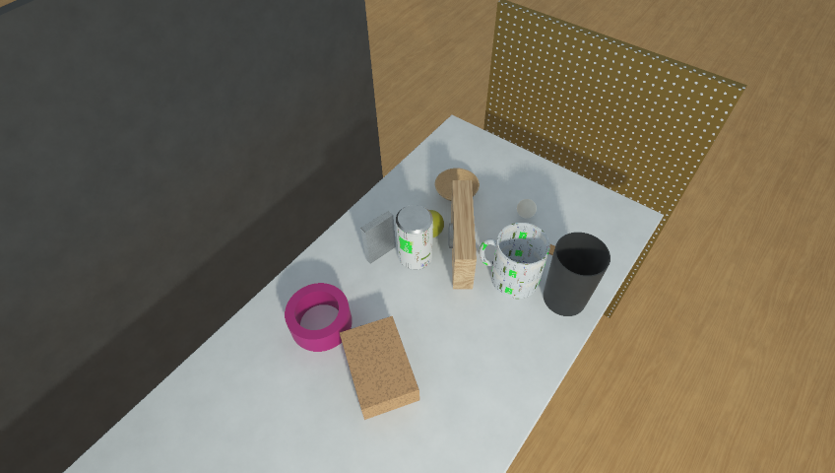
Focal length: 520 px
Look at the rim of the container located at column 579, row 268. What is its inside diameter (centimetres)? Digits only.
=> 8
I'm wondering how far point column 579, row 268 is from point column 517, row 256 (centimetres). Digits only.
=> 12
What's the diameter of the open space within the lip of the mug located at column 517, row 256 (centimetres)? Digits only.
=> 9
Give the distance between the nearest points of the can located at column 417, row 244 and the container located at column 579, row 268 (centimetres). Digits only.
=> 21
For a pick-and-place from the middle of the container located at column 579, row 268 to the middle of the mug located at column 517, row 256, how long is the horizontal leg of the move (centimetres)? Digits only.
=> 10
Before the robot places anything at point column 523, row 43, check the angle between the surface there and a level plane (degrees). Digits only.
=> 90
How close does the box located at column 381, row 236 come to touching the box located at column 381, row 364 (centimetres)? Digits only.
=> 15
